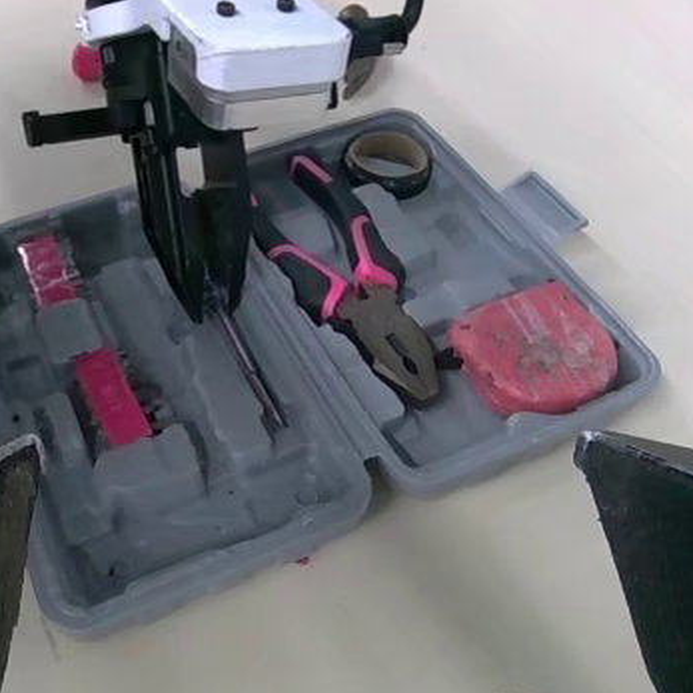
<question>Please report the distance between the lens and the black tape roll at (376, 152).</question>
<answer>38.0 centimeters</answer>
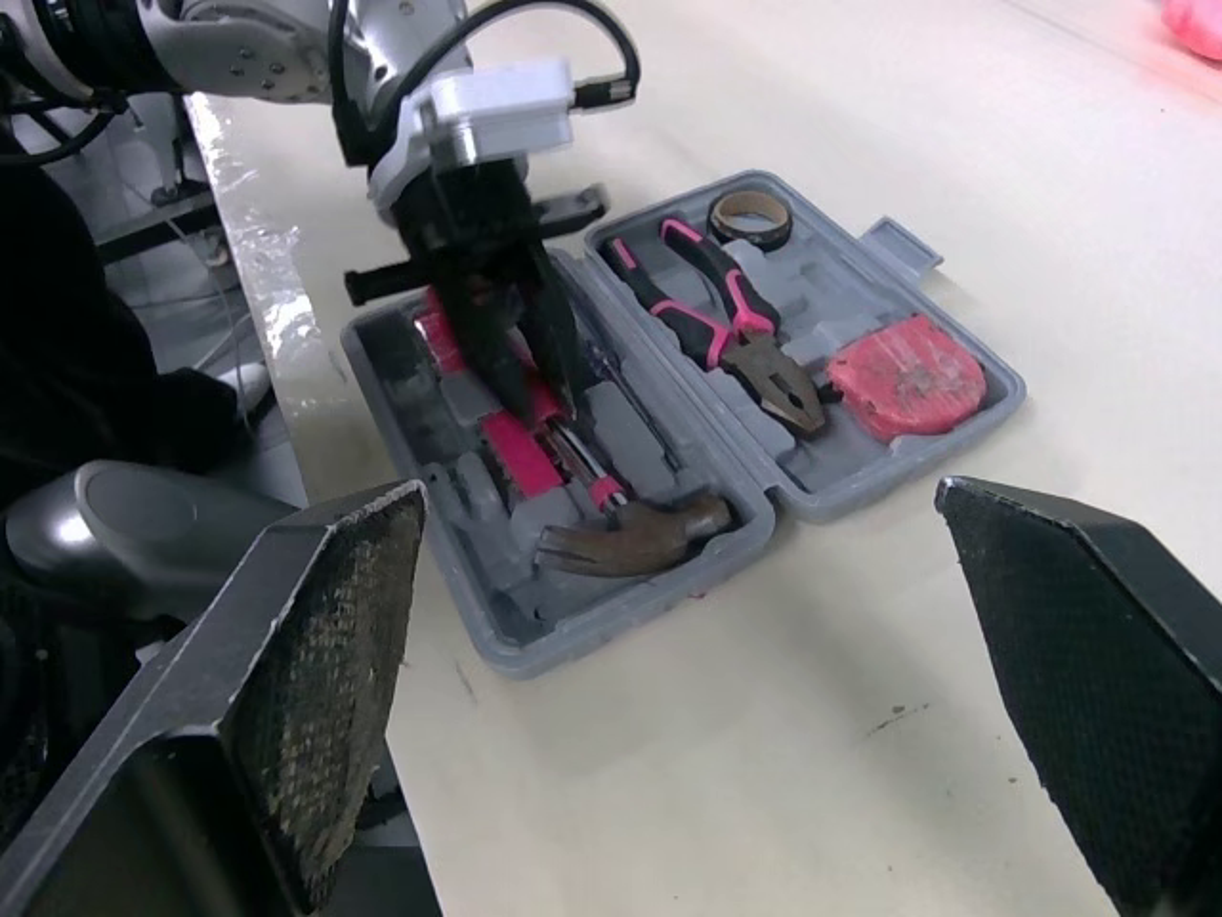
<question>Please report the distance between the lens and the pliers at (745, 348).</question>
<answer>32.5 centimeters</answer>
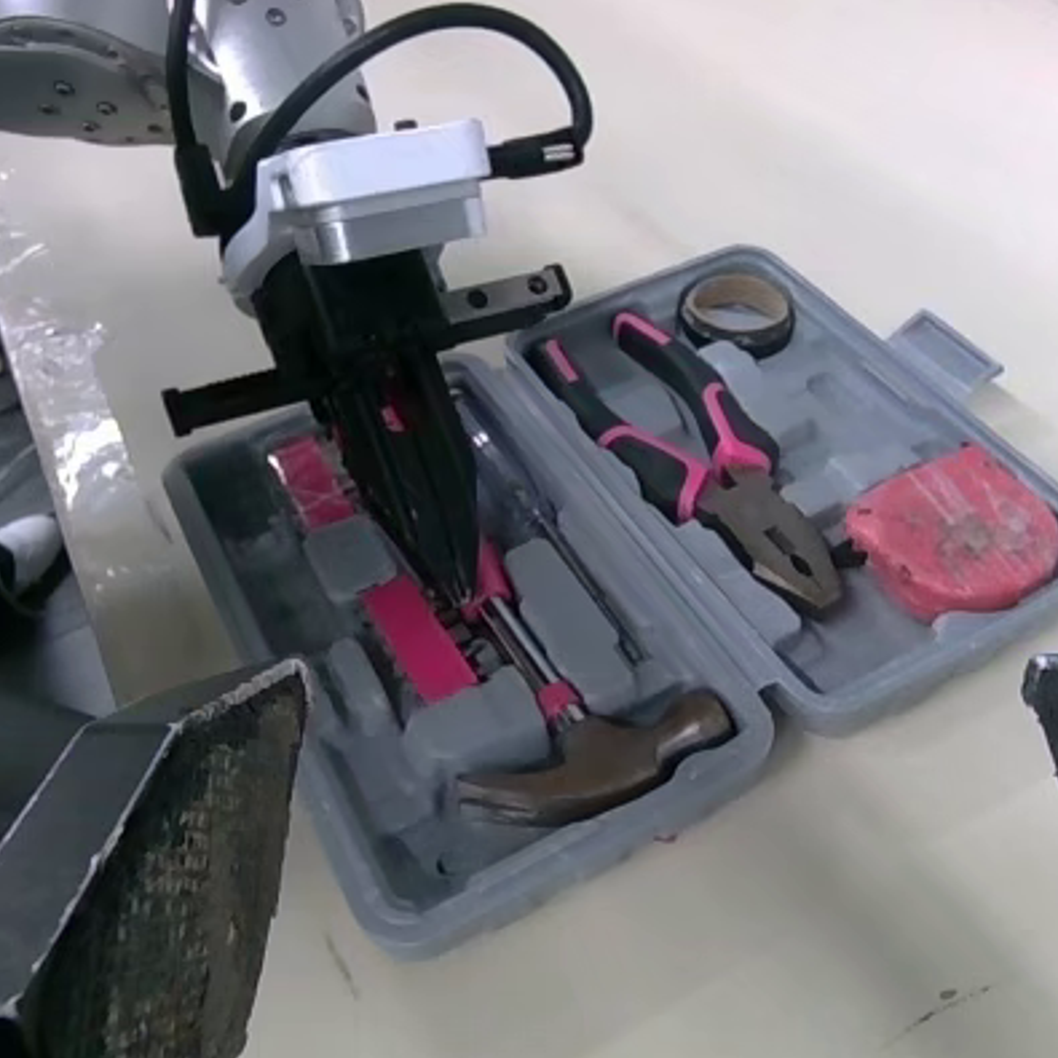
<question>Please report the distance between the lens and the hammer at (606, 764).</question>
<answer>26.8 centimeters</answer>
